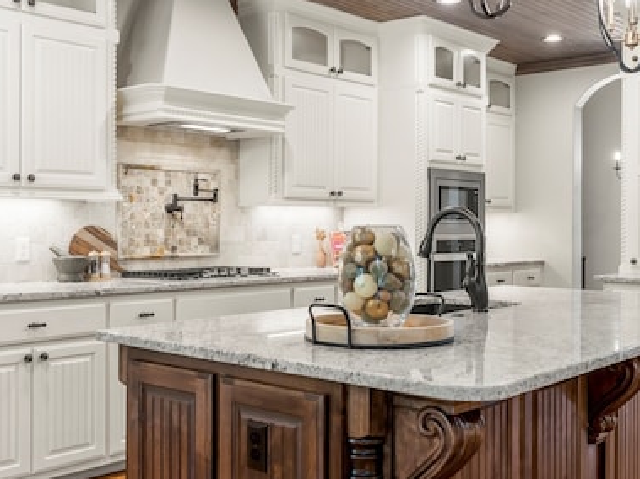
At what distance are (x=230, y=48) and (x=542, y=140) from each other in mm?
3412

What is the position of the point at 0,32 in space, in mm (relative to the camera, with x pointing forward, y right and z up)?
(3847, -1444, 940)

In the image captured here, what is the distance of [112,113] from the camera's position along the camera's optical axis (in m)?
4.30

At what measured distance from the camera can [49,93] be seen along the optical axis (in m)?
4.04

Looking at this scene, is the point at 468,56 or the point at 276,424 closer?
the point at 276,424

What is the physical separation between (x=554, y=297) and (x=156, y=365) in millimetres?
1824

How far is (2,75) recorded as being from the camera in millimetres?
3863

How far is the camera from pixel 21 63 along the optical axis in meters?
3.92

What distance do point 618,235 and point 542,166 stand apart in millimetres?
1397

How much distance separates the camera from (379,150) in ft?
19.1

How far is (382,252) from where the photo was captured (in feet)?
6.65

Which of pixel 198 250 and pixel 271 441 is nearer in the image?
pixel 271 441

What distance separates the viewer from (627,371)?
2.38 metres

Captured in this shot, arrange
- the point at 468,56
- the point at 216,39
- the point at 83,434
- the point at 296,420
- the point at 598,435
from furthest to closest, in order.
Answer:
the point at 468,56 > the point at 216,39 > the point at 83,434 > the point at 598,435 > the point at 296,420

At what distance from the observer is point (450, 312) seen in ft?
9.63

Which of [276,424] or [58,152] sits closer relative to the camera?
[276,424]

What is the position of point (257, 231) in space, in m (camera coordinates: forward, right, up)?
(5.50, -0.41, 0.05)

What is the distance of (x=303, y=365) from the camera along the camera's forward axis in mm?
1832

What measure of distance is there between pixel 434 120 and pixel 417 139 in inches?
8.8

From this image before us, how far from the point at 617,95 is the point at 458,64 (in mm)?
2845

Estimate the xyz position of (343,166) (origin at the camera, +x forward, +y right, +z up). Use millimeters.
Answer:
(5578, 161, 495)

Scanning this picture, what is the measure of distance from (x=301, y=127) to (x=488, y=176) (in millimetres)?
2167

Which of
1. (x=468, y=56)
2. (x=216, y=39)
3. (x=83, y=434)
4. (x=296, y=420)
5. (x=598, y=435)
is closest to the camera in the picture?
(x=296, y=420)
